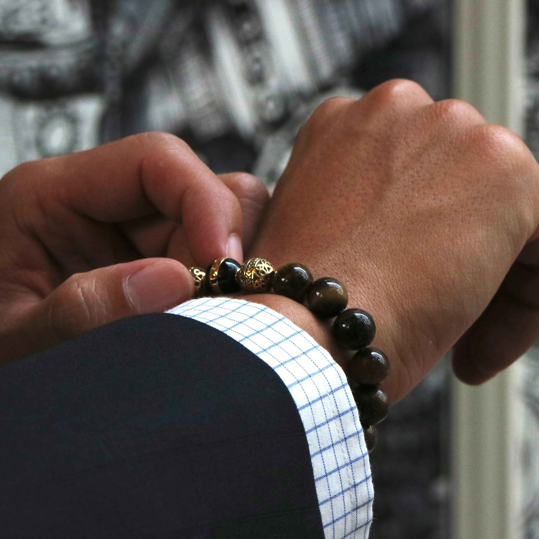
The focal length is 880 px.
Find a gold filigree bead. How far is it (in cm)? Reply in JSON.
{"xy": [255, 276], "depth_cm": 26.0}
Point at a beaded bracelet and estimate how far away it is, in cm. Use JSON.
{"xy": [322, 307], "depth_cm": 24.8}
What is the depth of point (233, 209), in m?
0.29
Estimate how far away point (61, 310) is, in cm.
26.3
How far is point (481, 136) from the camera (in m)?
0.28
